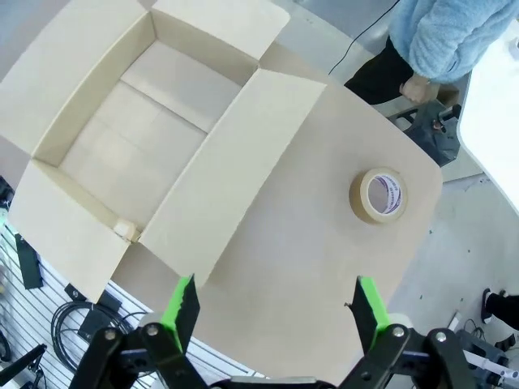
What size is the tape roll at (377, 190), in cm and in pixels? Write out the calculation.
True size ≈ 10.4 cm
Edge pixels: (378, 168), (378, 223)
Apparent size = 223 - 168 = 55 px
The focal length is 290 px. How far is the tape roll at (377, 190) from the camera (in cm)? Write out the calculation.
Distance from the camera = focal length * true size / apparent size = 290 * 10.4 / 55 = 54.8 cm
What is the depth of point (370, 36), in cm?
166.1
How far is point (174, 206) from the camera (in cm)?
40.7
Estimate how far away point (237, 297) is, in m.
0.51
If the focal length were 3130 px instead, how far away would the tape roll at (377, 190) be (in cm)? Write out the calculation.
Distance from the camera = focal length * true size / apparent size = 3130 * 10.4 / 55 = 591.9 cm
